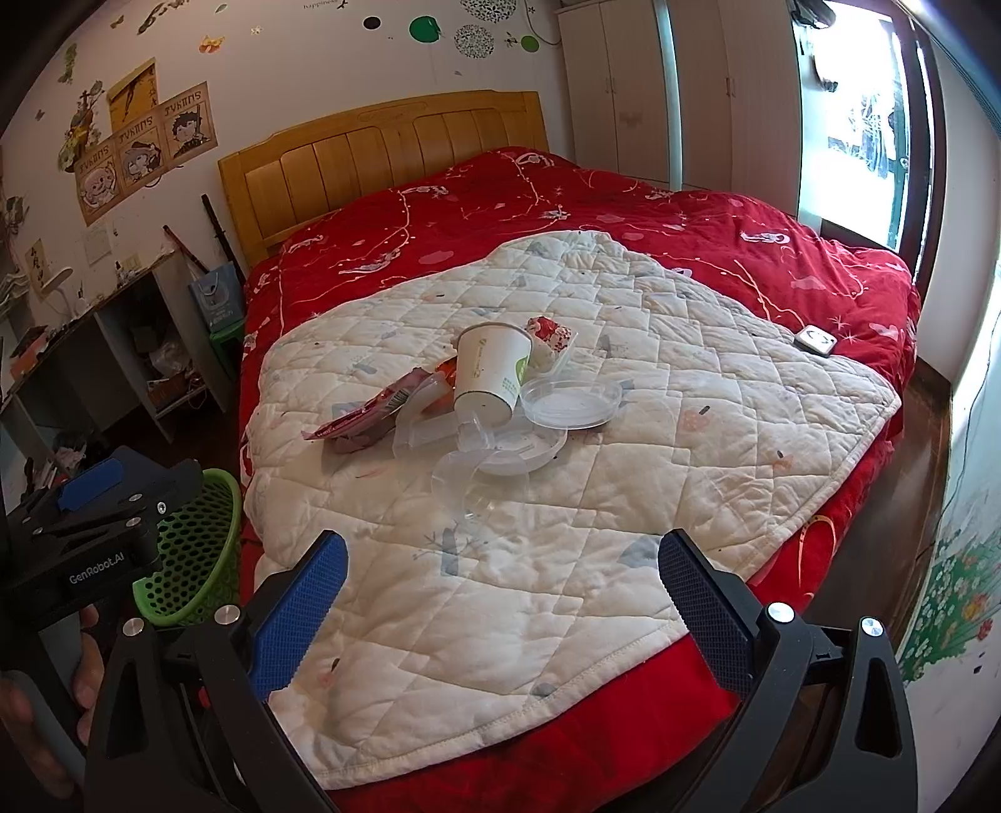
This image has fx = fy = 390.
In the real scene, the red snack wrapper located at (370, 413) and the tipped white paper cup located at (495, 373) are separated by 11.5cm, point to point.
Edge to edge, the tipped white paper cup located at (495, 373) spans 6.1cm.
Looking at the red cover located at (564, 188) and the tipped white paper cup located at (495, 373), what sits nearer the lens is the tipped white paper cup.
